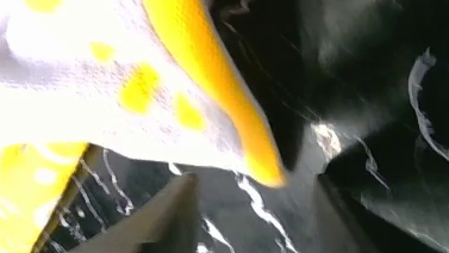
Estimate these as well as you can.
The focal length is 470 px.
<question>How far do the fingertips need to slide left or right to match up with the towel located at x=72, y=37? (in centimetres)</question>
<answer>left 6.1</answer>
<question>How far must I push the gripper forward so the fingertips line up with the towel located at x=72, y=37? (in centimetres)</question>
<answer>4.1</answer>
